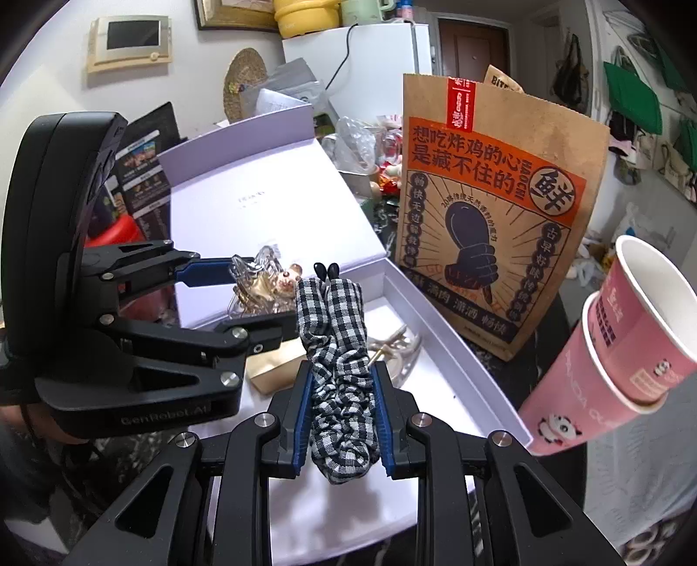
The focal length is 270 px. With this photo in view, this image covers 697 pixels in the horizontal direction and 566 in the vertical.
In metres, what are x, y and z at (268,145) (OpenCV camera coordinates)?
(-0.104, -0.212, 0.321)

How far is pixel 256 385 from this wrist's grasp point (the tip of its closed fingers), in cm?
12.8

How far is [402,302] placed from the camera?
267mm

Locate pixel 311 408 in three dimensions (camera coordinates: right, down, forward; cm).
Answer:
(-1.2, 4.3, 9.6)

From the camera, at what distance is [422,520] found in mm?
46

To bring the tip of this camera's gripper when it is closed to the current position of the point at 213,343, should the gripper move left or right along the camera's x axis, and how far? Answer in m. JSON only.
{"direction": "left", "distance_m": 0.053}

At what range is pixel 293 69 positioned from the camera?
1.237ft

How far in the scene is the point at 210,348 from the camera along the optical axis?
96 millimetres

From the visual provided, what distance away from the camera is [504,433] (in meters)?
0.065

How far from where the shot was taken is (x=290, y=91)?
41.7 centimetres

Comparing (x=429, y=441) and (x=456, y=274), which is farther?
(x=456, y=274)

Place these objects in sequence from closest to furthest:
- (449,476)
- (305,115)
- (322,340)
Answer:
1. (449,476)
2. (322,340)
3. (305,115)

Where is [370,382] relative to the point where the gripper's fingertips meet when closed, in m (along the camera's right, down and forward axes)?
(0.010, -0.002, -0.025)

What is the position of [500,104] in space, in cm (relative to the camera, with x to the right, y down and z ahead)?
(9.8, -12.1, 11.4)

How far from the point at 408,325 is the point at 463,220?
12.1 centimetres

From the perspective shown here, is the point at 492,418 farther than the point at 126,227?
No

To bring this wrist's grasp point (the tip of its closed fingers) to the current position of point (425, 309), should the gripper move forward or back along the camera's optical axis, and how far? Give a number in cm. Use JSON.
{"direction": "forward", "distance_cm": 10.0}

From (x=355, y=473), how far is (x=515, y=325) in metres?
0.194

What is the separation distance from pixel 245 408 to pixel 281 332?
0.146 meters

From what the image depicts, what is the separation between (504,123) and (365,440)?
0.191 metres

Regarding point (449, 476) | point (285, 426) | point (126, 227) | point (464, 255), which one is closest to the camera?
point (449, 476)

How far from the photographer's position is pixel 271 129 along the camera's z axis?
1.003 feet

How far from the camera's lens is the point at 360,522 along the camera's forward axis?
150 millimetres

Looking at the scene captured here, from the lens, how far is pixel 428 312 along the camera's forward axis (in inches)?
8.91

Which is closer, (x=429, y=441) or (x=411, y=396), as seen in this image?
(x=429, y=441)

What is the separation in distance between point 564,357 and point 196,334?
7.91 inches

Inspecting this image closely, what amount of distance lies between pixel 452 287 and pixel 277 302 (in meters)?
0.164
